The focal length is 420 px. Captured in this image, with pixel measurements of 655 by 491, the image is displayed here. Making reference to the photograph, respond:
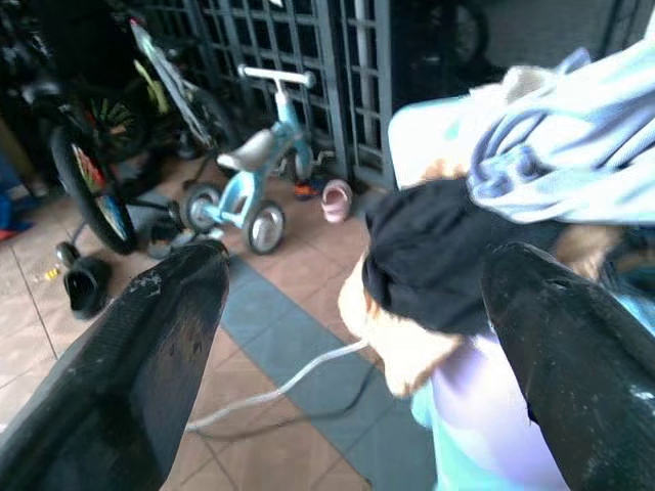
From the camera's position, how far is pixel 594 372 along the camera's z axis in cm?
6.4

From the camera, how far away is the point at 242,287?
1.100 meters

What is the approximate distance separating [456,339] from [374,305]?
0.091m

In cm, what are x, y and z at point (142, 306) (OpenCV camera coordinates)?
(-3.1, 1.0, 6.7)

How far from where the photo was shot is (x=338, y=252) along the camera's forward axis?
114.2 centimetres

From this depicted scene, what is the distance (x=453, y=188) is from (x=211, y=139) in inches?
44.58

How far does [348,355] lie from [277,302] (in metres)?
0.234

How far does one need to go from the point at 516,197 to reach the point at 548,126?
52mm

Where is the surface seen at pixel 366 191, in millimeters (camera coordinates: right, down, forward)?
(107, -171, 1313)

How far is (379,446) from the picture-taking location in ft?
2.680

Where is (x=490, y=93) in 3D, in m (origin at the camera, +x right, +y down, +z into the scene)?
(0.156, -0.151, 0.410)

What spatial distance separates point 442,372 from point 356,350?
0.576m

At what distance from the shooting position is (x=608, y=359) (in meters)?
0.061

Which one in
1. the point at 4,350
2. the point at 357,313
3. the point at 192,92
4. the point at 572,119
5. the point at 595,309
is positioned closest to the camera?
the point at 595,309

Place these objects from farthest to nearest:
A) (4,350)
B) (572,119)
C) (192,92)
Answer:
(192,92), (4,350), (572,119)

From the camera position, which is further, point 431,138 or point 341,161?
point 341,161

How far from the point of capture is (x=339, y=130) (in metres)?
1.244

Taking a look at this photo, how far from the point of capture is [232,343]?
0.997 metres

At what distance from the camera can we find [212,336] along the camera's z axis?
3.58 inches

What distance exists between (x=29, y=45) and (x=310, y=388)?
1.248 meters

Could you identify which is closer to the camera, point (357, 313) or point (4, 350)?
point (357, 313)

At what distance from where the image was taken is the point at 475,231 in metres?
0.316

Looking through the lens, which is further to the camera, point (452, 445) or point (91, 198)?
point (91, 198)
